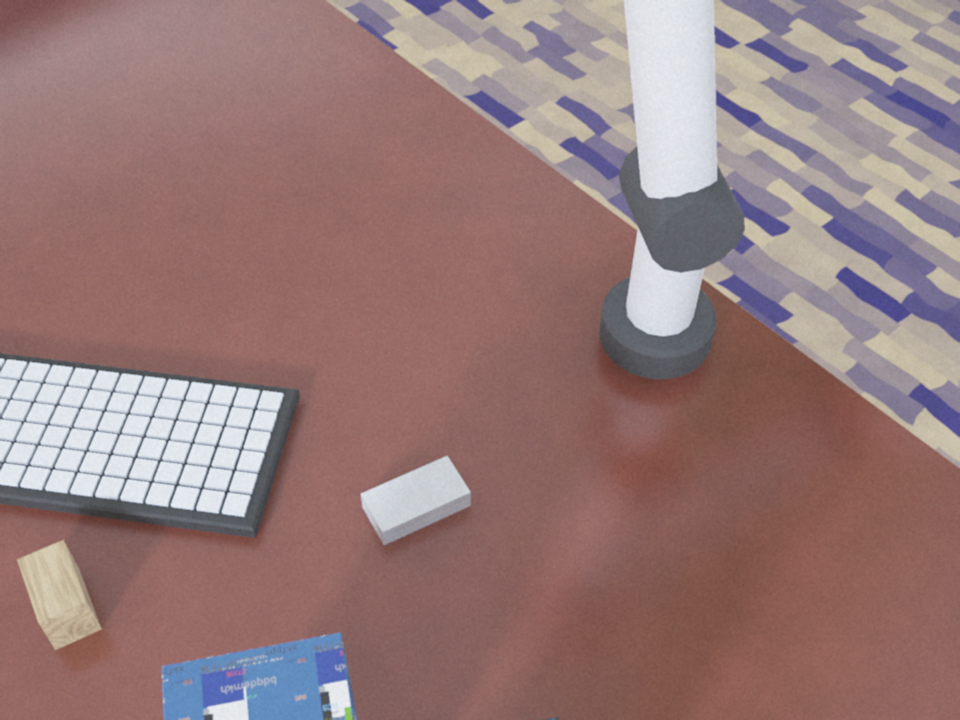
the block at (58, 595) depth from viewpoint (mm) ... 761
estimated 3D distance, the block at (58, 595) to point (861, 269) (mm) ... 1839
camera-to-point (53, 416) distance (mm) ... 883
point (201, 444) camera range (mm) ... 871
